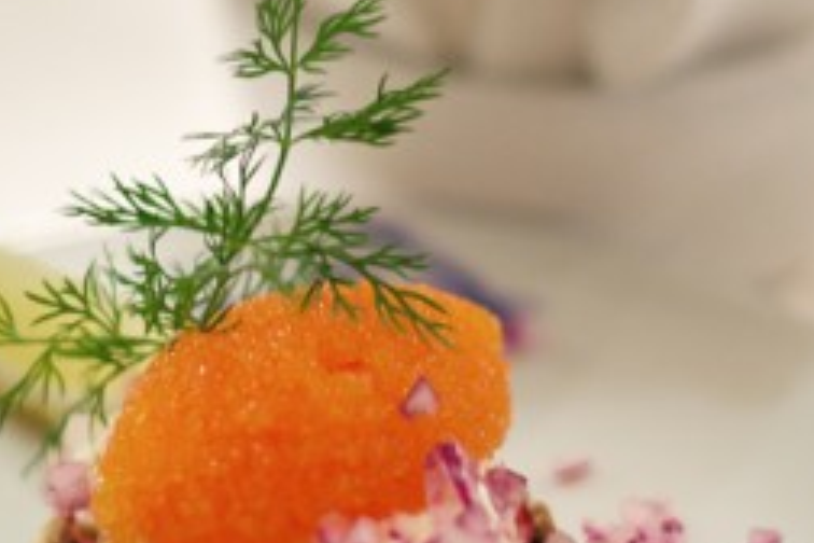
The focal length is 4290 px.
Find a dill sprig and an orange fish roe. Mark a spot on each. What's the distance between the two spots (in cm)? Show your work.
Dill sprig: at (201, 227), depth ~ 56.4 cm
Orange fish roe: at (292, 428), depth ~ 53.9 cm
Offset across the image ~ 2.7 cm
Depth offset = 56.4 - 53.9 = 2.5 cm
Distance = sqrt(offset across the image**2 + depth offset**2) = sqrt(2.7**2 + 2.5**2) = 3.7 cm
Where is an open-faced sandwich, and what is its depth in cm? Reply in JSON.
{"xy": [292, 492], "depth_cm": 53.8}
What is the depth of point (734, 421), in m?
0.60
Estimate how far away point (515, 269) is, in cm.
64.5
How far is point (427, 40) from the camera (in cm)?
65.4
